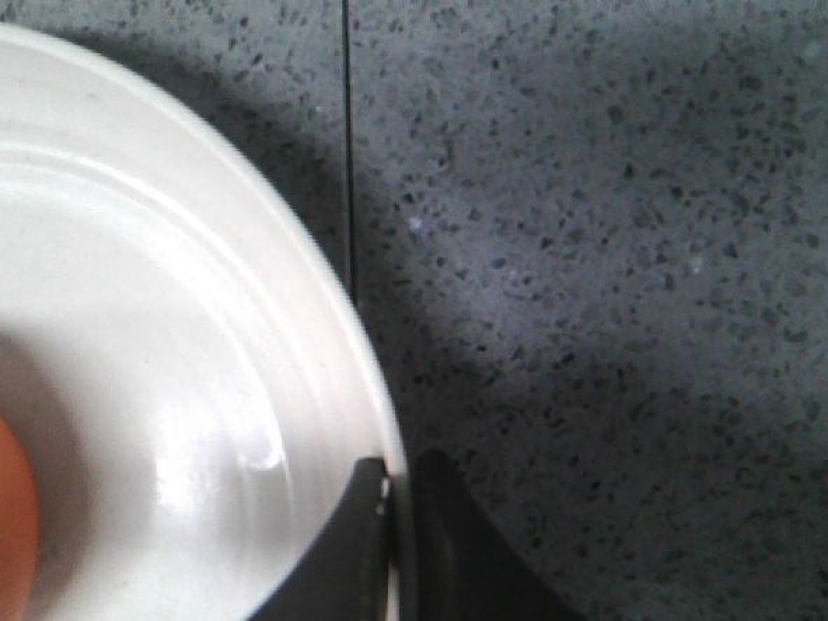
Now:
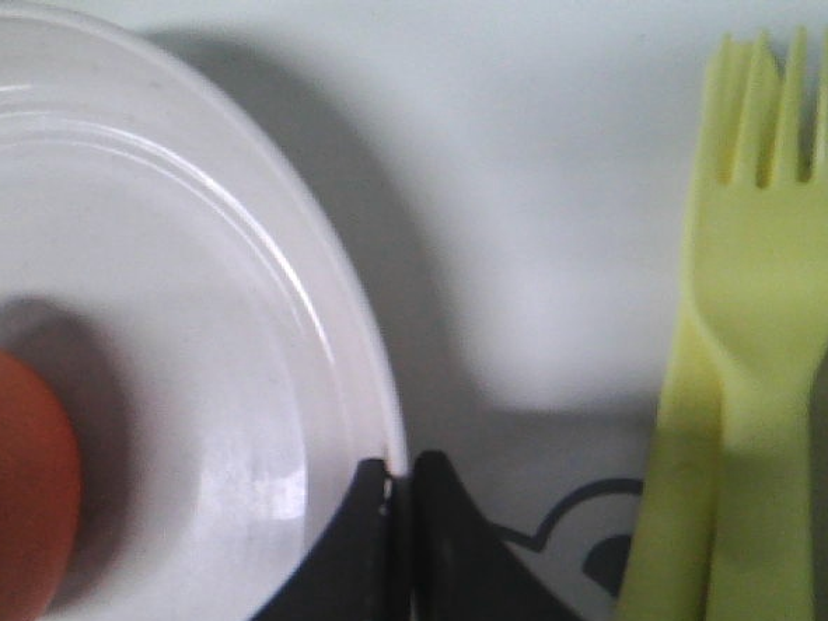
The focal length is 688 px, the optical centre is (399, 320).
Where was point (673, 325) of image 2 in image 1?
out of view
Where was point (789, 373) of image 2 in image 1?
out of view
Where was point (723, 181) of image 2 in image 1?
out of view
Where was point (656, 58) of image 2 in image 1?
out of view
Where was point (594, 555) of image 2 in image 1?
out of view
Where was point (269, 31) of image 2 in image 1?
out of view
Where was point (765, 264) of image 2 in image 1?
out of view
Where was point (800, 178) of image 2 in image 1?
out of view
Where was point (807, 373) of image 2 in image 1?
out of view
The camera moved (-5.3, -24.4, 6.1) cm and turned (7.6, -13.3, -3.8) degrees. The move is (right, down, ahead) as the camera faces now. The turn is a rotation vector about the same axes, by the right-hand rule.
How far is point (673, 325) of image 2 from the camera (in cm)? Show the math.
Same point in image 1: out of view, so can't triangulate
Estimated depth ≈ 12.7 cm
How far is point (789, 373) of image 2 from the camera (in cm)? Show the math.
Same point in image 1: out of view, so can't triangulate
Estimated depth ≈ 11.1 cm
